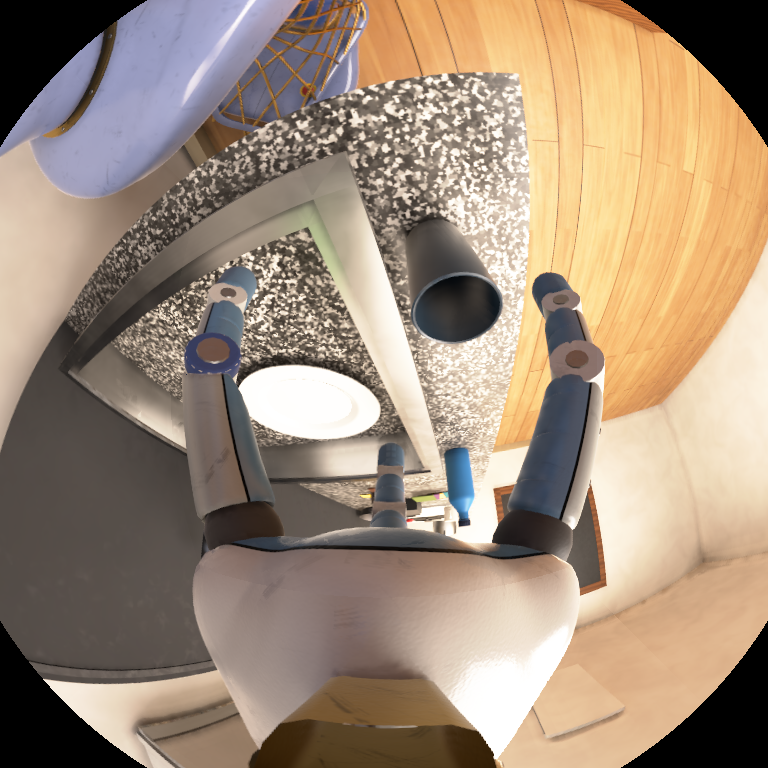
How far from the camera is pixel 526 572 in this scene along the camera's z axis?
3.2 centimetres

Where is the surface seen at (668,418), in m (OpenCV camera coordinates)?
(4.306, 0.522, 2.466)

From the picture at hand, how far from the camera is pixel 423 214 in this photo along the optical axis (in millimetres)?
216

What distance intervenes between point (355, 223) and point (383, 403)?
0.38 m

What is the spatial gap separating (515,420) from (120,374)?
3011mm

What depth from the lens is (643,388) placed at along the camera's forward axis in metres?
2.23

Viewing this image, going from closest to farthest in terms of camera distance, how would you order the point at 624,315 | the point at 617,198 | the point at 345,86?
the point at 345,86
the point at 617,198
the point at 624,315

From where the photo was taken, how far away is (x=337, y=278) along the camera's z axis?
0.18 metres

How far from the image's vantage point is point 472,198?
0.20m

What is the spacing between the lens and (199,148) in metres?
0.57

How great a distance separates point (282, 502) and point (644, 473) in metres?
4.18

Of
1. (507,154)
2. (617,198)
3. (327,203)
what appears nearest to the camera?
(327,203)

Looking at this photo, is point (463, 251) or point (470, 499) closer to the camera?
point (463, 251)

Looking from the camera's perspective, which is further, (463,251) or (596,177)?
(596,177)

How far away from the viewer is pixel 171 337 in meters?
0.33

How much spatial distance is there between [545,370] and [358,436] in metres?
1.90

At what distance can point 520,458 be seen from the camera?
305.1 cm

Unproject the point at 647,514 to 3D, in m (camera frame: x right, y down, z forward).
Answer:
(3.379, 1.674, 2.009)

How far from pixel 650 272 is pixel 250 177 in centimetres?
211.3

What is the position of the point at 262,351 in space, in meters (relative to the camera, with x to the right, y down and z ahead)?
(-0.176, -0.047, 0.366)

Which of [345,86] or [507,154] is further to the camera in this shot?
[345,86]

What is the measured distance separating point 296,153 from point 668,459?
186.95 inches

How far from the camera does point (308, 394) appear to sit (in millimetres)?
454
